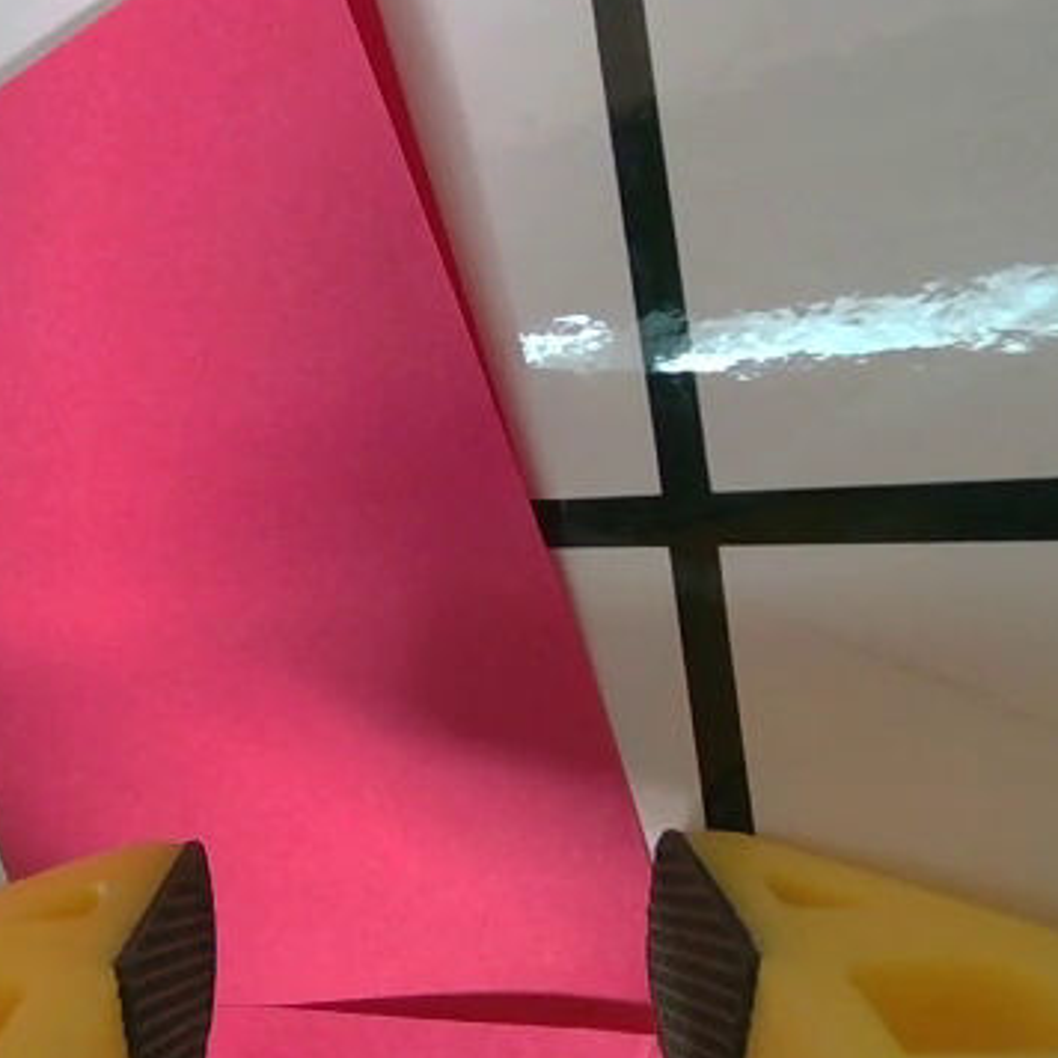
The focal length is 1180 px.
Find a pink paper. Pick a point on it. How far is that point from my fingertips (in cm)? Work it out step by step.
Where the fingertips would meet: at (432, 897), depth ≈ 9.3 cm
Pink paper: at (239, 598), depth ≈ 11.7 cm
Forward = object depth − fingertip depth = 11.7 − 9.3 = 2.4 cm
Right of the fingertips ≈ -1.9 cm
Down from the fingertips ≈ -2.1 cm
Distance = √(forward² + right² + down²) = √(2.4² + (-1.9)² + (-2.1)²) = 3.7 cm
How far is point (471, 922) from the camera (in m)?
0.106
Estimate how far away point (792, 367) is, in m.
0.080
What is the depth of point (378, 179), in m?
0.097
